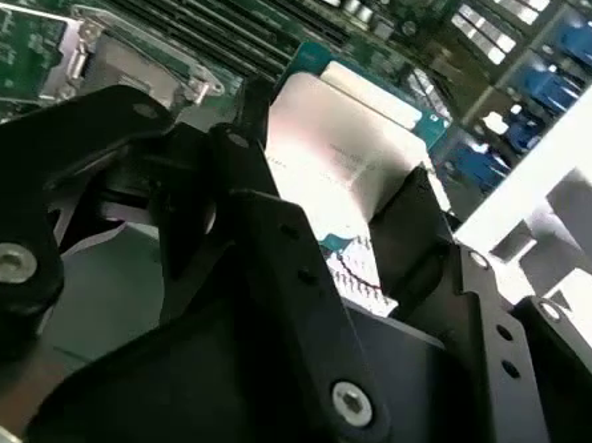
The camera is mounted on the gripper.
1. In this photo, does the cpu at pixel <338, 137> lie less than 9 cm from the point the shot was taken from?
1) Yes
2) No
2
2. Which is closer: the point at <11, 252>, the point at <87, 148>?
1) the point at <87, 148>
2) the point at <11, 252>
2
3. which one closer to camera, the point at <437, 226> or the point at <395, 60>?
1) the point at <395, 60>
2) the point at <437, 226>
2
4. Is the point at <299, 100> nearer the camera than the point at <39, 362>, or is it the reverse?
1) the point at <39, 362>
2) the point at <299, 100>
1
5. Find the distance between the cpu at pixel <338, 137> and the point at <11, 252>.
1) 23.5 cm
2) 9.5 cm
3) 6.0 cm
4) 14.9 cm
2
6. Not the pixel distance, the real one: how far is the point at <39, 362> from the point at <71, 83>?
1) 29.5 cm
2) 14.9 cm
1
